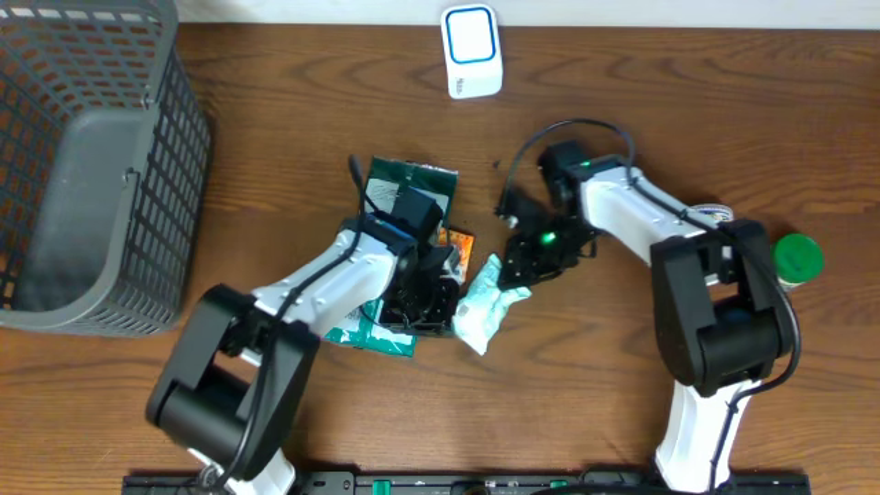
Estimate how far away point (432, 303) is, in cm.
78.2
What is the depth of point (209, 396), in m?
0.466
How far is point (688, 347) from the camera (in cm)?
51.1
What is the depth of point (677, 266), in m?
0.509
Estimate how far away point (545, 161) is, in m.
0.826
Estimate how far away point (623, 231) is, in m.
0.640
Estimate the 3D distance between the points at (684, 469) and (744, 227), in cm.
27.3
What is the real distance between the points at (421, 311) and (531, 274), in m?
0.154
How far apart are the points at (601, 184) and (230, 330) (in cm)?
40.2
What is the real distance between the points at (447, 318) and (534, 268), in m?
0.140
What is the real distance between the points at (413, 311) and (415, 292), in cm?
2.9
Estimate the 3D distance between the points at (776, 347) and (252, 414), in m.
0.419
